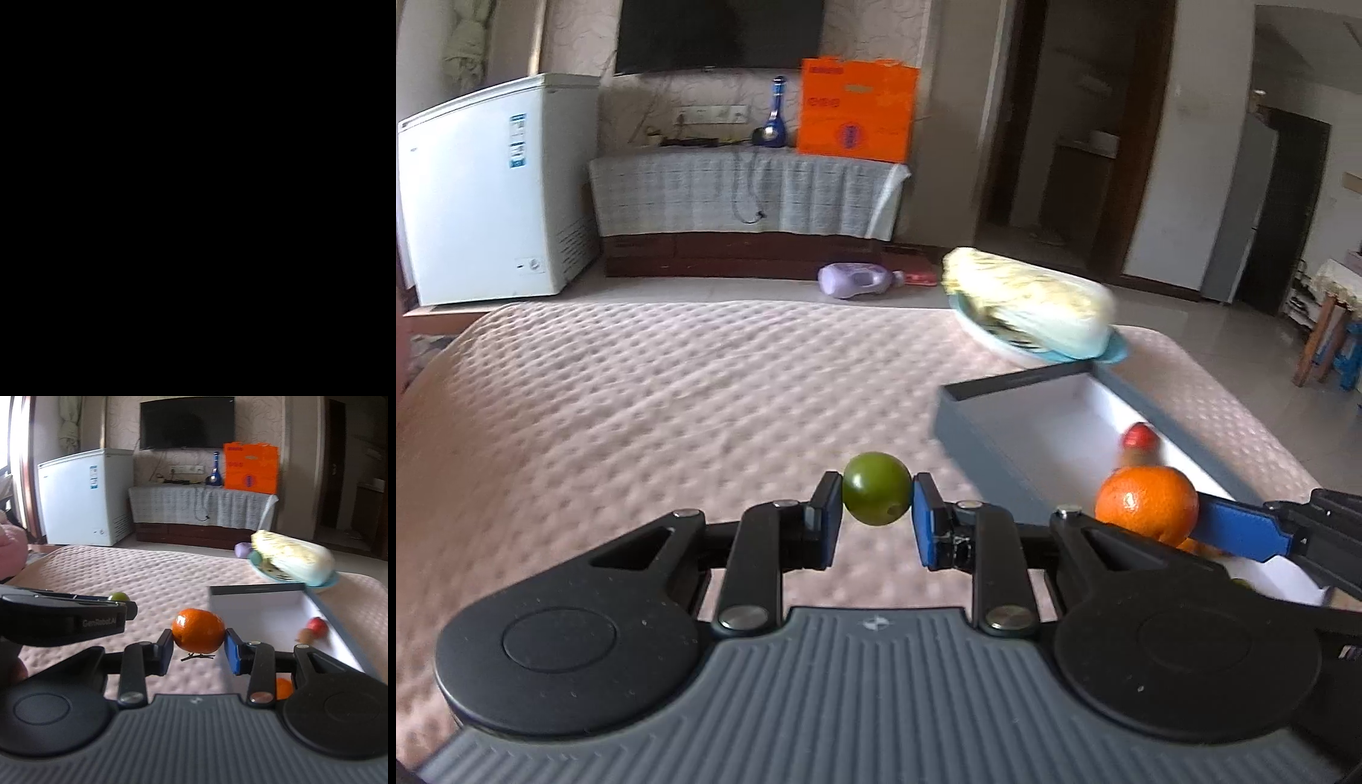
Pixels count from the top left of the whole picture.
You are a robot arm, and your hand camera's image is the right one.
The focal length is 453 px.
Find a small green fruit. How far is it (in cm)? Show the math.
Pixel: (878, 490)
Endpoints: (874, 526), (879, 451)
Size in the image = sqrt((879 - 874)^2 + (526 - 451)^2) = 75 px
Physical size: about 2.6 cm
Distance from the camera = focal length * physical size / size in the image = 453 * 2.6 / 75 = 15.7 cm
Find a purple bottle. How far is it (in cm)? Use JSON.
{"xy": [858, 282], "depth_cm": 165.3}
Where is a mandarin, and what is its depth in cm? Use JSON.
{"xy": [1146, 505], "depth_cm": 12.6}
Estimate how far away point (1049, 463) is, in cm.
31.4
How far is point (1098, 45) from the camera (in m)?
2.54
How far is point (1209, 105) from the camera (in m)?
1.81
